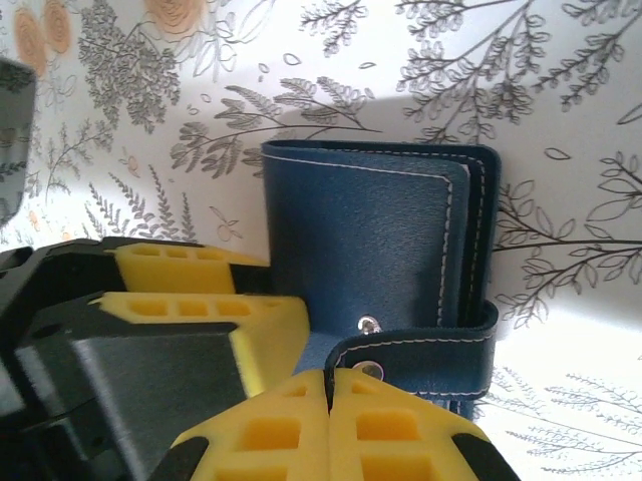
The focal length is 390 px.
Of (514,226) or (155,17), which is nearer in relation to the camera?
(514,226)

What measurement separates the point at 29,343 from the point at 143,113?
134mm

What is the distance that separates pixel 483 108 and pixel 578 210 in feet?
0.115

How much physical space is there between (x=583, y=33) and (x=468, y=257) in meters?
0.057

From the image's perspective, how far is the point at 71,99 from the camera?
0.227 metres

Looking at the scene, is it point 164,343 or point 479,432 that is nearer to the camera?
point 479,432

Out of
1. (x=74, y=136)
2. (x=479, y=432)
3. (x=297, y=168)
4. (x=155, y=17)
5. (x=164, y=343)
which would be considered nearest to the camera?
(x=479, y=432)

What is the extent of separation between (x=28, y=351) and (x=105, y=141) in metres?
0.163

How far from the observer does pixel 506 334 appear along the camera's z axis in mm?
115

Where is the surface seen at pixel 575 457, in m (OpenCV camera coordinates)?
(0.073, 0.063, 0.113)

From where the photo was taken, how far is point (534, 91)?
3.71 inches

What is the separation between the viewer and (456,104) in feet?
0.346

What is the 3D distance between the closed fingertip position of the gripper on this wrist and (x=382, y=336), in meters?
0.018

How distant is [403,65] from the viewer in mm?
111

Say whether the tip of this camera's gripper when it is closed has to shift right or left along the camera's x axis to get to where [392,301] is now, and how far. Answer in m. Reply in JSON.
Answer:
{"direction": "right", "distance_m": 0.018}

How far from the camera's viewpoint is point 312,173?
4.52 inches

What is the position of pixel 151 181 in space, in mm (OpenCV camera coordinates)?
(-89, -30, 201)

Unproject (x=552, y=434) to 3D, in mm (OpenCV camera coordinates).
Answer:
(68, 58, 115)

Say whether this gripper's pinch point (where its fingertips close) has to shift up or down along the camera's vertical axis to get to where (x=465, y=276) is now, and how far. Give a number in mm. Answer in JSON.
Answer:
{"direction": "up", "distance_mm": 26}

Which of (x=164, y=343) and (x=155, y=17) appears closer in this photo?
(x=164, y=343)

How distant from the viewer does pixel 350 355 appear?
0.311 feet

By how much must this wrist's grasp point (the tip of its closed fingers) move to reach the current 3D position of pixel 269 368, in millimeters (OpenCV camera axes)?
(-17, 1, 19)

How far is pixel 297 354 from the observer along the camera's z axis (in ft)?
0.420

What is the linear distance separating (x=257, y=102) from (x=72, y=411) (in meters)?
0.113

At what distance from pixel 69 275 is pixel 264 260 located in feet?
0.233

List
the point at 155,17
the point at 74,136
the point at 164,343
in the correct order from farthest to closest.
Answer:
1. the point at 74,136
2. the point at 155,17
3. the point at 164,343

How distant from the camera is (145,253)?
0.490ft
